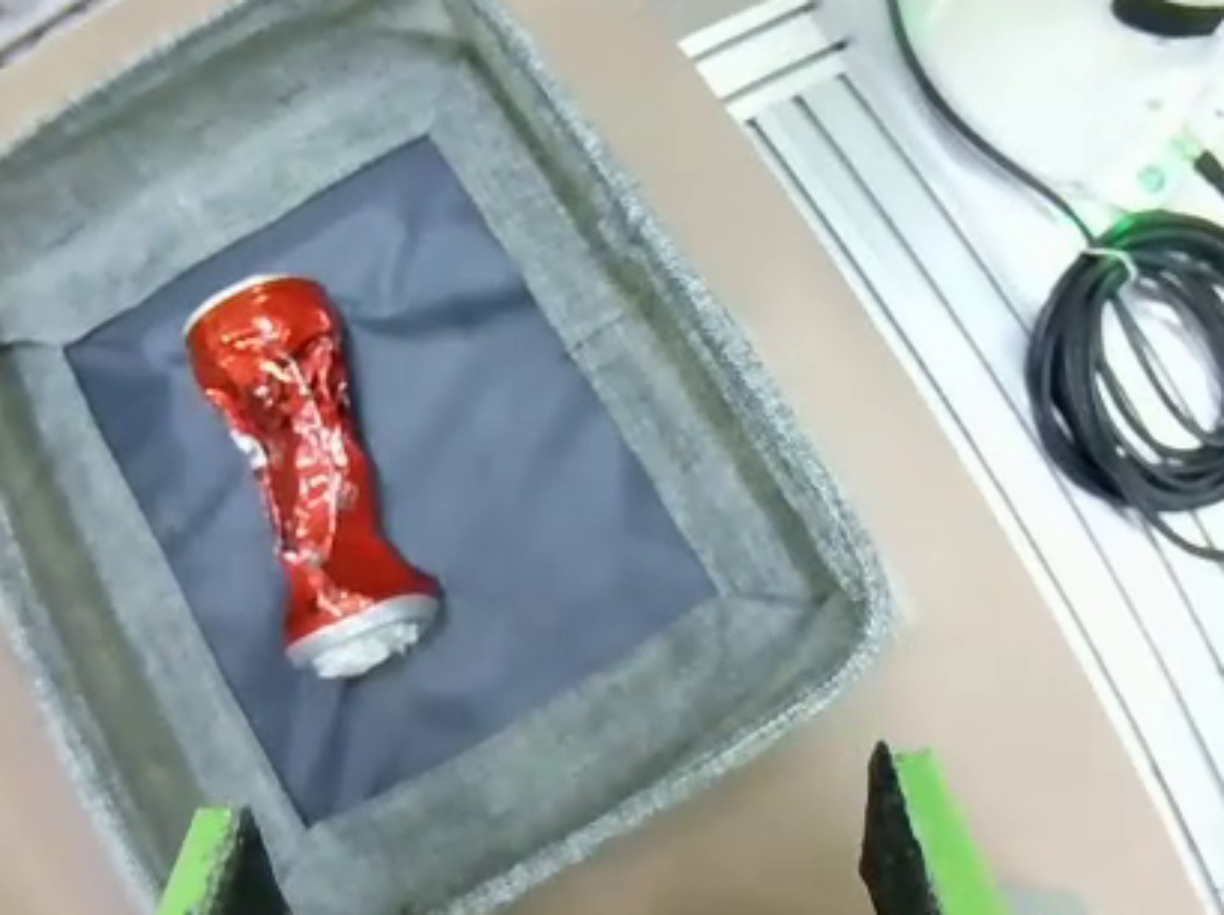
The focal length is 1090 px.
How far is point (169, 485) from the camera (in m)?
0.377
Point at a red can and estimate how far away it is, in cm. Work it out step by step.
Pixel: (312, 476)
Edges: (240, 286), (379, 661)
Size in pixels = sqrt((379 - 240)**2 + (661 - 286)**2) = 400 px
Real size ~ 12.7 cm
Distance = focal length * real size / size in pixels = 1090 * 12.7 / 400 = 34.6 cm
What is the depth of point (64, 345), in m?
0.382
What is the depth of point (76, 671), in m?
0.323
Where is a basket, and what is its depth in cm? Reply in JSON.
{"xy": [653, 360], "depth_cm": 36.9}
